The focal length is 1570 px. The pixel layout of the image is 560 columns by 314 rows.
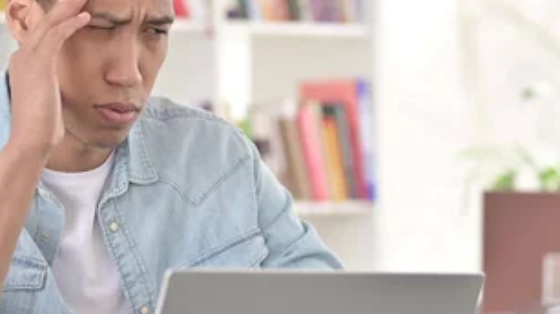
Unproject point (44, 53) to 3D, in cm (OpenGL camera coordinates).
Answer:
(-24, 11, -161)

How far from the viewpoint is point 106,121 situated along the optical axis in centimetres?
168

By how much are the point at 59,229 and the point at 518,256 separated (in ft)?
7.07

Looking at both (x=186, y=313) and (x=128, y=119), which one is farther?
(x=128, y=119)

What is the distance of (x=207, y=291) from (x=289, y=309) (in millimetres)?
71

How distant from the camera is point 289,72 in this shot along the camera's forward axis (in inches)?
157

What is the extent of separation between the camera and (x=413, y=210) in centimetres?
431

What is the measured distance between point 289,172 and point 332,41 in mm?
384

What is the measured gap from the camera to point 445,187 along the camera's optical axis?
14.3 ft

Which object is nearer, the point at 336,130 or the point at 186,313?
the point at 186,313

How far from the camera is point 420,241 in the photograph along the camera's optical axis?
436 cm

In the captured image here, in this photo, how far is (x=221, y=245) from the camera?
5.82 ft

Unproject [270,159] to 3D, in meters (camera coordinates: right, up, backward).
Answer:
(-0.02, -0.01, -3.72)

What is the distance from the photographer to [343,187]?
3.81 meters

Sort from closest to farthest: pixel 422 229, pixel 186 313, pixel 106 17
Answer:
pixel 186 313, pixel 106 17, pixel 422 229

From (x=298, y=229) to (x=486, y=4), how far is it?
10.3ft

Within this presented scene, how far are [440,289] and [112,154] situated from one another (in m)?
0.67

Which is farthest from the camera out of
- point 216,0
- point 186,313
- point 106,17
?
point 216,0

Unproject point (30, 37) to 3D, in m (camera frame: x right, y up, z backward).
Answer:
(-0.26, 0.12, -1.62)

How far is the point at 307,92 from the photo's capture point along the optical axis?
3923mm

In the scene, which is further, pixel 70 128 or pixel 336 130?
pixel 336 130

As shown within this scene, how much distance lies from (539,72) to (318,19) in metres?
1.27

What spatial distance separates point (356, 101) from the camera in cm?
381
